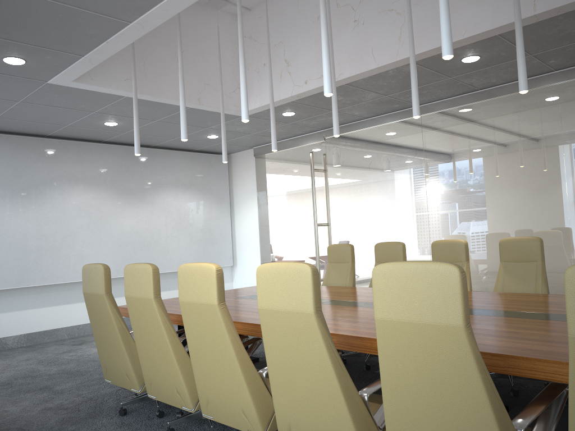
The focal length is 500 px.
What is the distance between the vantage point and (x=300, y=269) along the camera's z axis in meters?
2.61

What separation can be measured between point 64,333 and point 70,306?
0.46 metres

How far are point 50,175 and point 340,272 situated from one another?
523cm

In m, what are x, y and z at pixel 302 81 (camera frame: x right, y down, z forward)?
(0.21, -1.83, 6.76)

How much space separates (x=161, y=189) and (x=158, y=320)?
260 inches

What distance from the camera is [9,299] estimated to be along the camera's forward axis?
806 centimetres

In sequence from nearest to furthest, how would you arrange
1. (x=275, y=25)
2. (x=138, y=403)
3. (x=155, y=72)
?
(x=138, y=403), (x=155, y=72), (x=275, y=25)

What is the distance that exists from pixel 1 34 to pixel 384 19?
4.01 meters

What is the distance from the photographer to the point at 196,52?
7107 mm

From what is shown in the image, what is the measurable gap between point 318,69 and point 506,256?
3300 millimetres

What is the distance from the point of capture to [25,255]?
26.5 feet

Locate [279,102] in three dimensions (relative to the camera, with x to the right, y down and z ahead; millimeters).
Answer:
(-110, -1637, 7203)

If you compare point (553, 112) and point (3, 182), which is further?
point (3, 182)

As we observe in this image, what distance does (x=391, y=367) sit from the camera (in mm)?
2289

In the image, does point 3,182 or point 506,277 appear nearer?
point 506,277

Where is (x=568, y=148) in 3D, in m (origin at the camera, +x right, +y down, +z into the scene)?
(3.63, -0.86, 6.44)

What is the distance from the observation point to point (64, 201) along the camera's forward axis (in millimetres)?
8591

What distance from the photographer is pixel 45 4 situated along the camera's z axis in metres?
3.98

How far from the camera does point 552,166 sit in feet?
21.6

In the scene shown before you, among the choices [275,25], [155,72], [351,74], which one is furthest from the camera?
[275,25]

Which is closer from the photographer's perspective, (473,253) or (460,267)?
(460,267)

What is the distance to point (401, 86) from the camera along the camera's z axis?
6778 millimetres

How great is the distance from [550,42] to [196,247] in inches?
290
